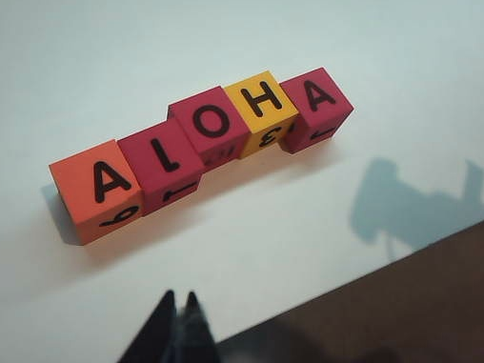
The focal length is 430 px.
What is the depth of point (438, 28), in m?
0.535
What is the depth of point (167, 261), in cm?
34.3
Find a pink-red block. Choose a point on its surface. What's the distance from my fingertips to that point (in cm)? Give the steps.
Where the fingertips would meet: pixel (179, 308), depth: about 9.5 cm
Pink-red block: pixel (214, 127), depth: about 35.1 cm
Ahead = object depth - fingertip depth = 35.1 - 9.5 = 25.6 cm
Right of the fingertips: about 0.4 cm
Down from the fingertips: about -4.5 cm
Straight-line distance = sqrt(ahead^2 + right^2 + down^2) = sqrt(25.6^2 + 0.4^2 + (-4.5)^2) = 26.0 cm
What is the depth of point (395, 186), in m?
0.412
